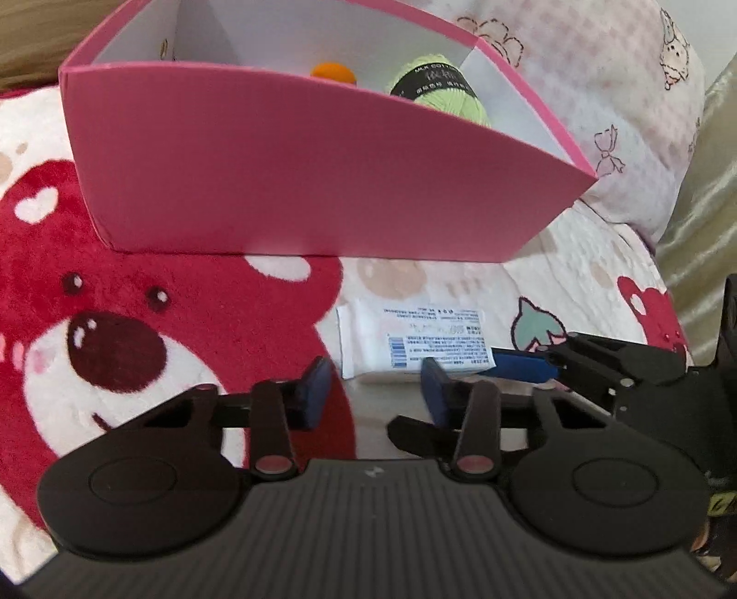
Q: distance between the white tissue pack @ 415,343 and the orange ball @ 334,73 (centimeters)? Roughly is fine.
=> approximately 22 centimeters
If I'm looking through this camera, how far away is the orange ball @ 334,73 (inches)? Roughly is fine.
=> approximately 10 inches
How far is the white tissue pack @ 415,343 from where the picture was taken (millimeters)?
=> approximately 172 millimeters
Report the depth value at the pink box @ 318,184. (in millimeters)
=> approximately 144 millimeters
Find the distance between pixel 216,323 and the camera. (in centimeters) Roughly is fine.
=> approximately 15 centimeters
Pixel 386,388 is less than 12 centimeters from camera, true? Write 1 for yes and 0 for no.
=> 0
